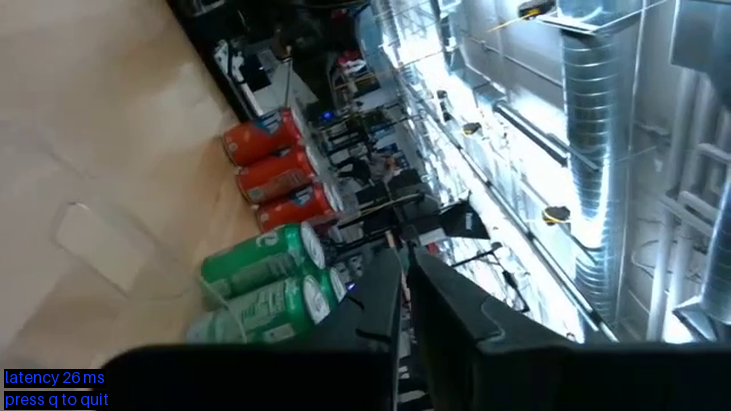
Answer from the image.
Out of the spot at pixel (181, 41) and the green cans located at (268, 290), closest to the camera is the green cans located at (268, 290).
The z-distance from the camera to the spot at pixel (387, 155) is 14.9 ft.
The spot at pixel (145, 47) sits 1.6 ft from the camera.
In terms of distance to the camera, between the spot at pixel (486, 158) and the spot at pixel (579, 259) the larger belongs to the spot at pixel (486, 158).
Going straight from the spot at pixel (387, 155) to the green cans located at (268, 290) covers 14.0 ft.
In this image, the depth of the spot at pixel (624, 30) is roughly 8.0 ft.
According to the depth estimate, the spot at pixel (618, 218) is 11.0 ft from the camera.
